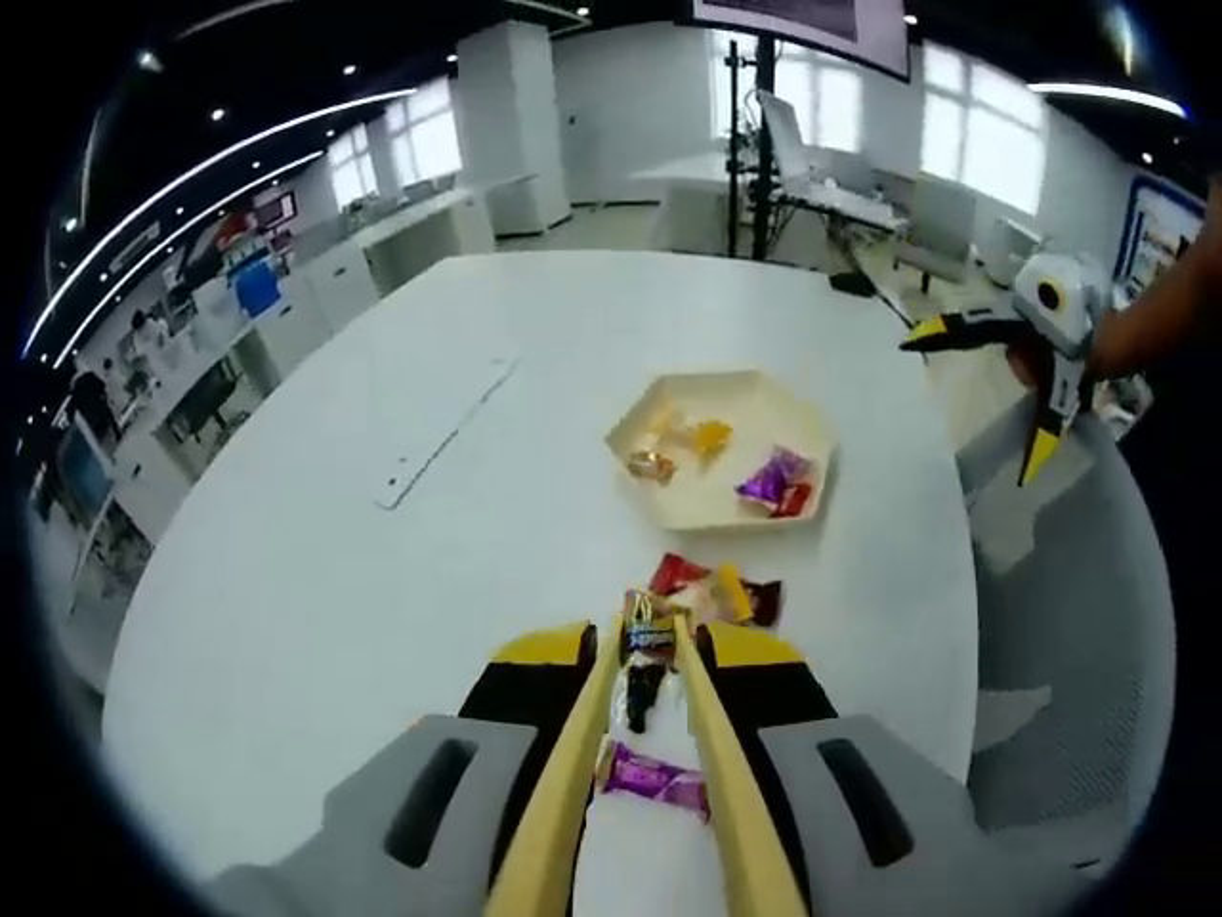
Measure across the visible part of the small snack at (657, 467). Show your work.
Actual size ≈ 4.2 cm
Endpoints: (629, 460), (673, 471)
Size in the image = √((673 - 629)² + (471 - 460)²) = 45 px
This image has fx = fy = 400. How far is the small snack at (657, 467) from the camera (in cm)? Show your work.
Distance from the camera = focal length · actual size / size in the image = 400 · 4.2 / 45 = 37.3 cm
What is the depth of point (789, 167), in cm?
70.6
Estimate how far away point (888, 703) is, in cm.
21.1
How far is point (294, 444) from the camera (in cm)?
46.8
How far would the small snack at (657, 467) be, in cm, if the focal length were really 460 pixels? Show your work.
Distance from the camera = focal length · actual size / size in the image = 460 · 4.2 / 45 = 42.9 cm
